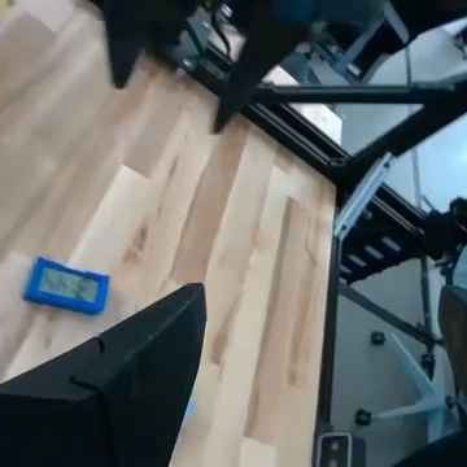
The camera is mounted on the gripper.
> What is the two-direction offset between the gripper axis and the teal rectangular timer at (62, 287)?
Left 20 cm and down 11 cm
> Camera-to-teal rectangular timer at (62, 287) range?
Around 35 cm
